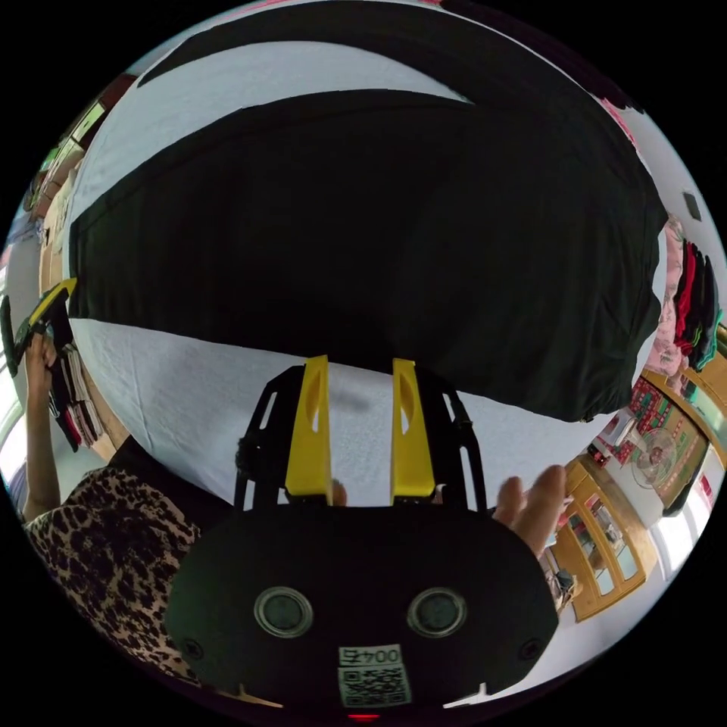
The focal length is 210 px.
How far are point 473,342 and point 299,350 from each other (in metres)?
0.23

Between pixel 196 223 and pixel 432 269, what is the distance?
309mm

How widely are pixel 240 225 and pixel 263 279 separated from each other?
7.6 cm

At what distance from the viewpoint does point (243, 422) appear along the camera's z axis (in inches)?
12.70

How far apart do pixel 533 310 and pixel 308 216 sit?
0.31 m

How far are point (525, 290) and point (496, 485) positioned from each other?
47.8 cm

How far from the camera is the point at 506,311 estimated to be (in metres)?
0.23

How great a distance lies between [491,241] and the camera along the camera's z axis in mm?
197

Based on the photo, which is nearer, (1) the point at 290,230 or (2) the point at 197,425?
(1) the point at 290,230

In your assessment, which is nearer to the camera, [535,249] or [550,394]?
[535,249]

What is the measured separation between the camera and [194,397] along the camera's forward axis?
303 millimetres

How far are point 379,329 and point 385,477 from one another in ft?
0.97

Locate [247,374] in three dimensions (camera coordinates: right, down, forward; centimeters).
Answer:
(-17.1, 0.7, 28.6)

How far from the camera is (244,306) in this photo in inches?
9.38

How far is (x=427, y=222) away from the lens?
0.19 metres

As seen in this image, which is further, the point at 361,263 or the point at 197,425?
the point at 197,425

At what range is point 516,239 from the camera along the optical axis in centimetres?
19.0

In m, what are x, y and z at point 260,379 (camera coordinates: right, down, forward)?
(-0.151, 0.014, 0.290)

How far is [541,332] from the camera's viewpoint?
243 mm

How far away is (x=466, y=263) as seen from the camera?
0.695 ft

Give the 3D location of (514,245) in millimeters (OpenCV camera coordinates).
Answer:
(189, -154, 195)
